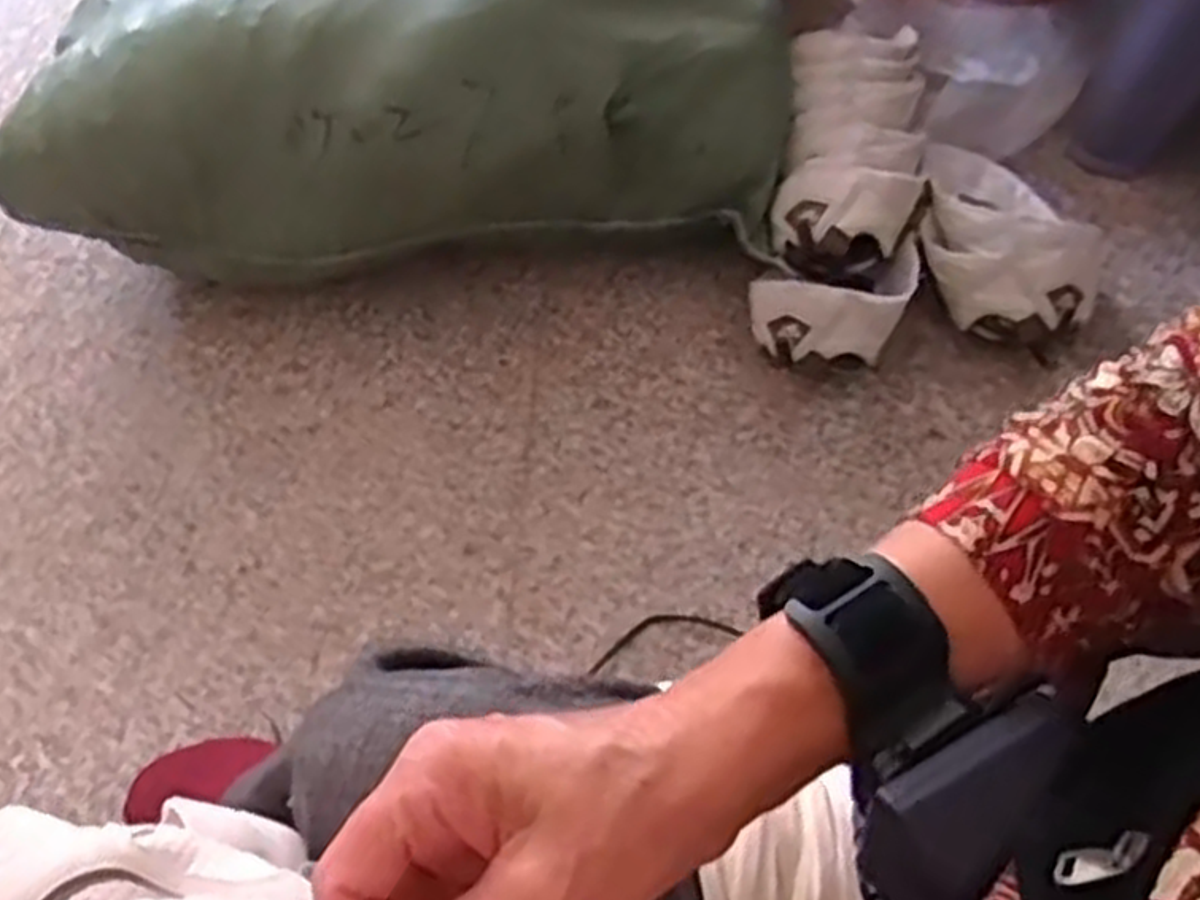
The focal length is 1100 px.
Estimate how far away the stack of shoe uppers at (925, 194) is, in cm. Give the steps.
Endpoints: (749, 285), (1097, 285)
Physical size ~ 34.4 cm
Apparent size = 1097 - 749 = 348 px
Depth = focal length * physical size / apparent size = 1100 * 34.4 / 348 = 108.7 cm
